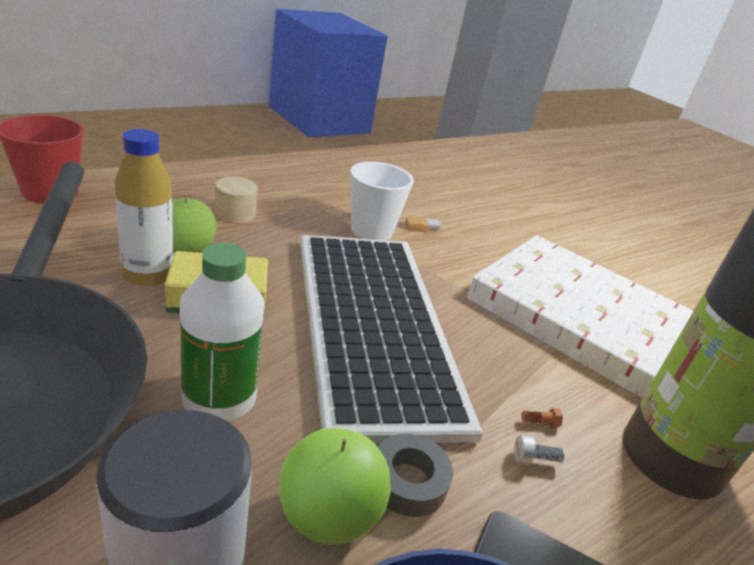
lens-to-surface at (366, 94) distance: 273.2 cm
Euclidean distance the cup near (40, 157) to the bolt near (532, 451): 58.2 cm
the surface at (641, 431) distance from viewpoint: 49.3 cm
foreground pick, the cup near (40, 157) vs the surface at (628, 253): the cup near (40, 157)
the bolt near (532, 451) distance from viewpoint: 46.6 cm
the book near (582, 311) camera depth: 63.2 cm
